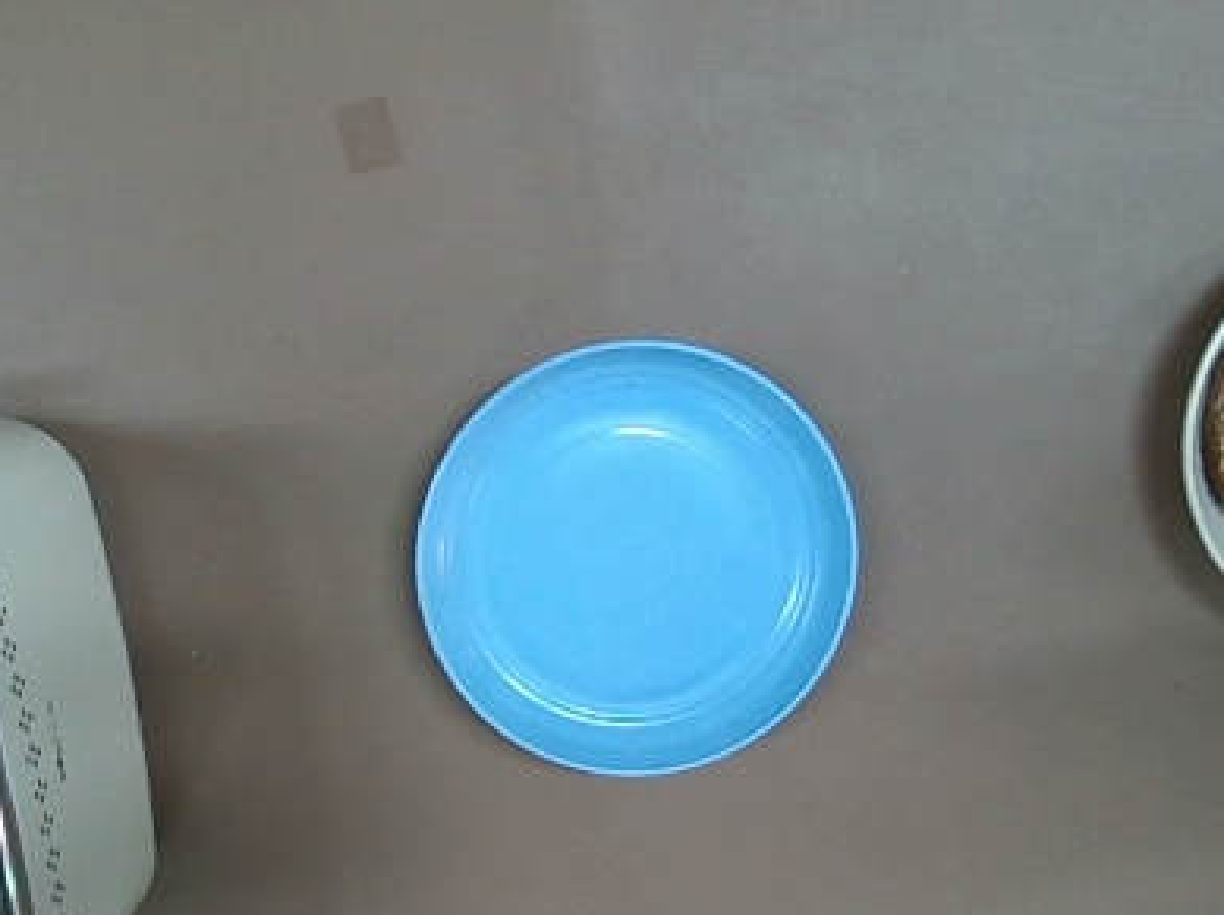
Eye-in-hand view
Q1. Can you estimate how wide the blue plate actually is?
a) 199 millimetres
b) 98 millimetres
A1. a

Q2. Estimate the camera's range to the blue plate.
a) 1225 millimetres
b) 565 millimetres
A2. b

